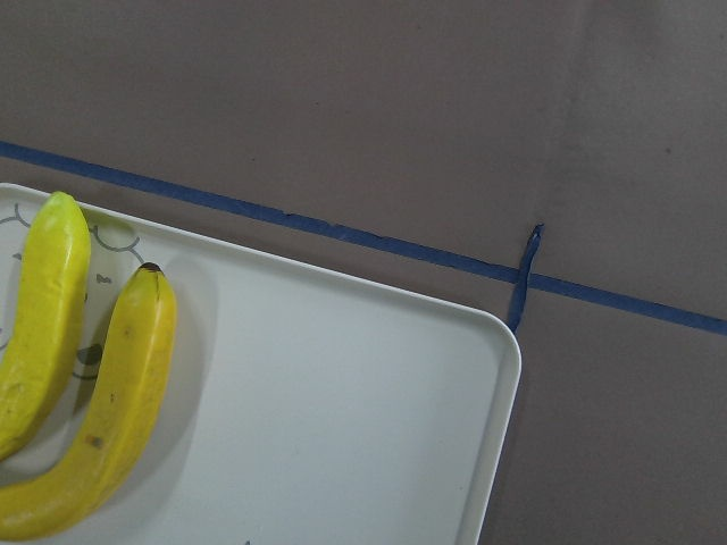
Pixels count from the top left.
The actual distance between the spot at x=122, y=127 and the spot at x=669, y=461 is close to 42.9 cm.
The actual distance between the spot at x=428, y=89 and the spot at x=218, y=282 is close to 19.4 cm.
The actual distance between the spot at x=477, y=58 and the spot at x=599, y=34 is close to 8.8 cm.
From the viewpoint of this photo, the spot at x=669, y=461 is 34.9 cm away.
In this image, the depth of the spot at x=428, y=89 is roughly 36.3 cm.
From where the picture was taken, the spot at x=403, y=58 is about 36.4 cm away.
